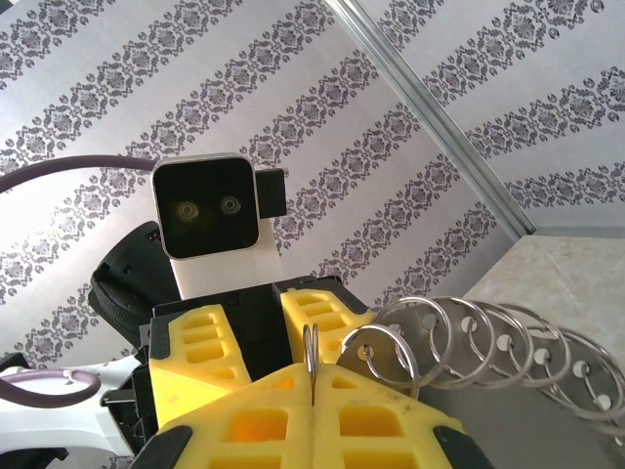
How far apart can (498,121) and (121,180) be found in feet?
2.242

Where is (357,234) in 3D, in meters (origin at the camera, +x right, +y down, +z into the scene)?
(0.091, -0.007, 0.779)

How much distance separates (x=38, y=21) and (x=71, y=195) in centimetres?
30.5

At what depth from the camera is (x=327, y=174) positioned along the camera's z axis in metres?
0.764

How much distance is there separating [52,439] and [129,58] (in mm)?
636

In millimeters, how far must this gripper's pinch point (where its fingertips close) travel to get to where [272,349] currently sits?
81

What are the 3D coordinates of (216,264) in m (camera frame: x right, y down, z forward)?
(-0.044, 0.012, 0.175)

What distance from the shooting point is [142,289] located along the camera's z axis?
0.769 ft

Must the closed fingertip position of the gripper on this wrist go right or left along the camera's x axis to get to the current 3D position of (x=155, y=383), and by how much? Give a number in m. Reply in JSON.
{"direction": "left", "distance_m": 0.045}

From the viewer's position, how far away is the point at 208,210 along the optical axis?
0.540 feet

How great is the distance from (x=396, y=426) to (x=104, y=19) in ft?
2.762

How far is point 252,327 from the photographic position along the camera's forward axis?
0.553ft

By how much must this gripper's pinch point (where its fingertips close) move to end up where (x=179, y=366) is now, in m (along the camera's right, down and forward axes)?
(-0.038, 0.001, 0.015)

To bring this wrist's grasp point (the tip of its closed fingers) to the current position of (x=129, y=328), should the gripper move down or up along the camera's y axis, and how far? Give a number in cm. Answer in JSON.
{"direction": "down", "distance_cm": 2.4}

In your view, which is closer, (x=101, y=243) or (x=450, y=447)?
(x=450, y=447)

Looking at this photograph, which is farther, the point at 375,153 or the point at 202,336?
the point at 375,153

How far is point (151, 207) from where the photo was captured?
710mm

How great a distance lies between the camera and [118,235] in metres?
0.702

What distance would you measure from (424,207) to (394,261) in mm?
129

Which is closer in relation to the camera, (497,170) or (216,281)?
(216,281)

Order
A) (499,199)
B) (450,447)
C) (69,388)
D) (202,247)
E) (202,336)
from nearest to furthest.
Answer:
(450,447) < (202,336) < (202,247) < (69,388) < (499,199)

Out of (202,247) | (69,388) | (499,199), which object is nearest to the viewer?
(202,247)

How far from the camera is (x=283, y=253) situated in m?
0.756

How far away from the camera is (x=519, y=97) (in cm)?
59.4

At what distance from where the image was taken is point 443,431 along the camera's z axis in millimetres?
61

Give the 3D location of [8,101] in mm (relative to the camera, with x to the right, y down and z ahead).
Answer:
(-529, -239, 660)

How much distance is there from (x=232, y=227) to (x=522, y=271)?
2.182 ft
